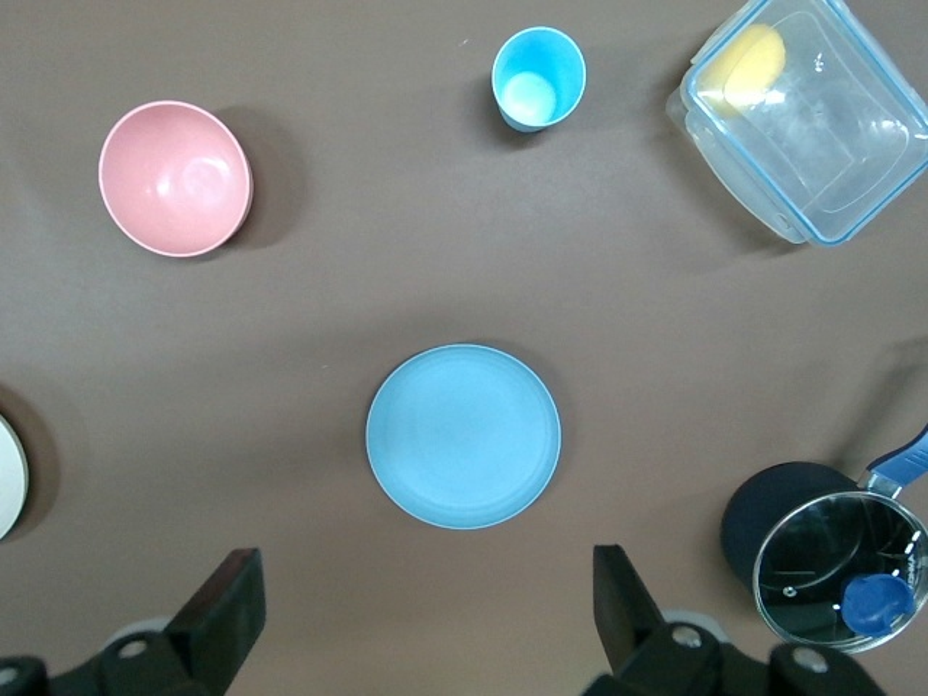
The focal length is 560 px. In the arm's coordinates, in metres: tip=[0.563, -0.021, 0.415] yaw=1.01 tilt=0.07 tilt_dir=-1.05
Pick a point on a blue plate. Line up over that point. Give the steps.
Blue plate: pixel (461, 435)
Where the gripper would land: (466, 335)
Gap right in the image ≈ -0.007 m
Gap up in the image ≈ -0.108 m
Image right, in the arm's axes = (cos(yaw), sin(yaw)) = (cos(1.01), sin(1.01)) = (0.532, 0.847)
Image up, in the arm's axes = (-sin(yaw), cos(yaw)) = (-0.847, 0.532)
Move = gap right × image right + gap up × image up = -0.007 × (0.532, 0.847) + (-0.108) × (-0.847, 0.532) = (0.088, -0.063) m
New position = tip + move = (0.563, -0.021) + (0.088, -0.063) = (0.651, -0.084) m
Distance to move = √(0.088² + (-0.063)²) = 0.108 m
Lined up before moving (within 0.02 m)? 0.108 ≥ 0.02, so no
